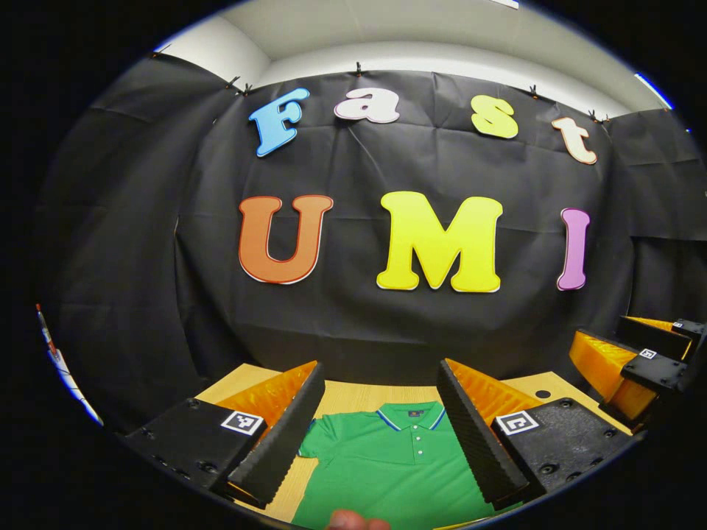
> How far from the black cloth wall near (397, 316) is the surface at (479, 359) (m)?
0.292 meters
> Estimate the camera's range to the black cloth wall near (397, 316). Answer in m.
0.591 meters
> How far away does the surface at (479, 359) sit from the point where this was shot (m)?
0.556 meters
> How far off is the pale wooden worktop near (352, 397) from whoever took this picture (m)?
0.538 meters
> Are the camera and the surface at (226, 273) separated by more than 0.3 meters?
yes
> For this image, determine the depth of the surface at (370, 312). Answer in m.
0.606 meters
